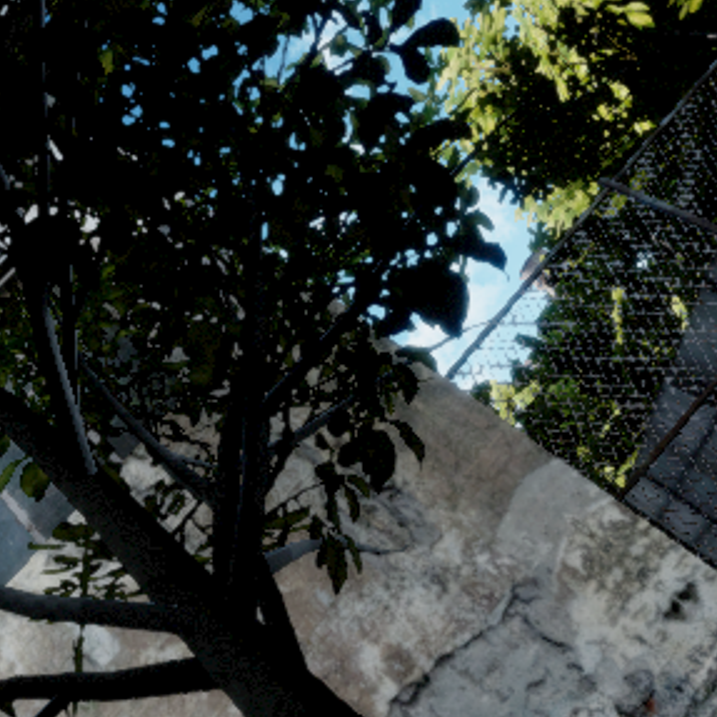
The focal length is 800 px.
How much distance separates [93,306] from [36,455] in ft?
7.34

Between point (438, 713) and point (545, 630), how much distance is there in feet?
2.84

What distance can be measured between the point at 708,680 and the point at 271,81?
505 cm

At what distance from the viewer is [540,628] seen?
5.48 meters

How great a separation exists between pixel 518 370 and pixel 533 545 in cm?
2746

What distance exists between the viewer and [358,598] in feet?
18.8

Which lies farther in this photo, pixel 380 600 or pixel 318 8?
pixel 380 600

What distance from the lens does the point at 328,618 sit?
18.7 ft

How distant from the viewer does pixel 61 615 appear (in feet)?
7.95

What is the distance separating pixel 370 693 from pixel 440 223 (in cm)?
319

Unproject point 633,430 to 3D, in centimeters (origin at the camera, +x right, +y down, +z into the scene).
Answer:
(910, 244, 2998)

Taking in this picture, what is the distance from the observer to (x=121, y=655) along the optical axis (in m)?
5.81

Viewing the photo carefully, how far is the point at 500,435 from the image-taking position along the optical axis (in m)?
6.02

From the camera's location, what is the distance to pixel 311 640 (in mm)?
5658

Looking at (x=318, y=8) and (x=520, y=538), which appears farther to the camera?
(x=520, y=538)

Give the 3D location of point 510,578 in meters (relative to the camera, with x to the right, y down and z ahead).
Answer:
(0.94, 1.45, 5.63)

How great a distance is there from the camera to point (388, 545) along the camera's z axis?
583 centimetres

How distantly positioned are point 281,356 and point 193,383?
1.34 meters

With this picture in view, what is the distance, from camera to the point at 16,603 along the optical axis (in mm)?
2373

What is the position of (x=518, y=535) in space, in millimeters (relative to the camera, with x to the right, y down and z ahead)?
(1010, 1186, 5732)
